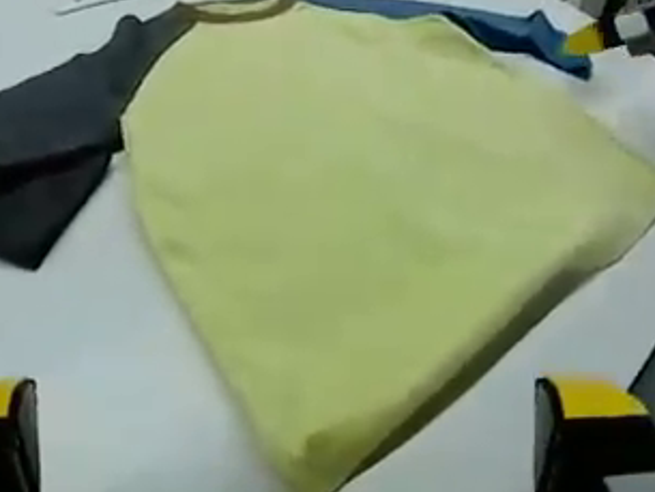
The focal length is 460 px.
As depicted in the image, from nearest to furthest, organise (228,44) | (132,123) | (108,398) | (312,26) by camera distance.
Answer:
1. (108,398)
2. (132,123)
3. (228,44)
4. (312,26)

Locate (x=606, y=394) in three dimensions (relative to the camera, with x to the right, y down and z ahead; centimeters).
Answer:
(7.0, 3.8, 9.3)

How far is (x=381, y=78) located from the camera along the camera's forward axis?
334 mm

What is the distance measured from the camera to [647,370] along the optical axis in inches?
7.86

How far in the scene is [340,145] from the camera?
27.4 cm

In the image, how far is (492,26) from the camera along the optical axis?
411mm

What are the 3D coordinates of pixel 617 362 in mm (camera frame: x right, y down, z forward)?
(154, 65, 199)

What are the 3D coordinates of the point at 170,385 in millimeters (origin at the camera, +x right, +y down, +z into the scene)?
(-62, 59, 172)

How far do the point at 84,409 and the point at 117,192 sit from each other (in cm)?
12.7

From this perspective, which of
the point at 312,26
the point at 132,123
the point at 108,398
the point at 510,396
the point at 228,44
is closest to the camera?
the point at 108,398

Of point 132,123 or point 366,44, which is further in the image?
point 366,44

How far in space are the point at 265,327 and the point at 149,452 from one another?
72mm

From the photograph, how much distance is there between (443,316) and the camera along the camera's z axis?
7.79 inches

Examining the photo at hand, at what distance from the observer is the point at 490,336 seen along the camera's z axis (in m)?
0.194

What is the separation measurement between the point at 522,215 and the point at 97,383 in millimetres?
236

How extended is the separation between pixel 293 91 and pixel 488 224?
16.4 centimetres

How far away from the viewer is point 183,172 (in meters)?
0.245

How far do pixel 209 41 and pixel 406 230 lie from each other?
24.6cm

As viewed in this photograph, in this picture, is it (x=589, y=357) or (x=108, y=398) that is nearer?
(x=108, y=398)

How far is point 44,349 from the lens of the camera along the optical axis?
0.170 m

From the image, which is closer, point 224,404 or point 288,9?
point 224,404

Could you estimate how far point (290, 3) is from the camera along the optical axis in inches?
16.52

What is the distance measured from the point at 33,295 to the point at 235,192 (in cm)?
12.0
